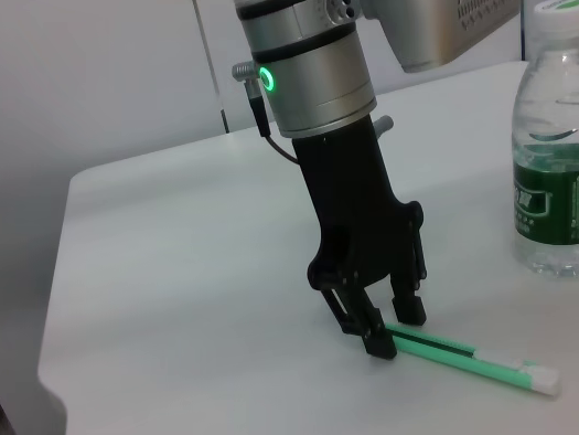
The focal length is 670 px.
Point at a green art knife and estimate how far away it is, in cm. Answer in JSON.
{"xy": [474, 361], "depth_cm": 38.9}
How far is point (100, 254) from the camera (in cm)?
61.1
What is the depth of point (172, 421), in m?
0.404
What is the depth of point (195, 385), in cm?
42.8
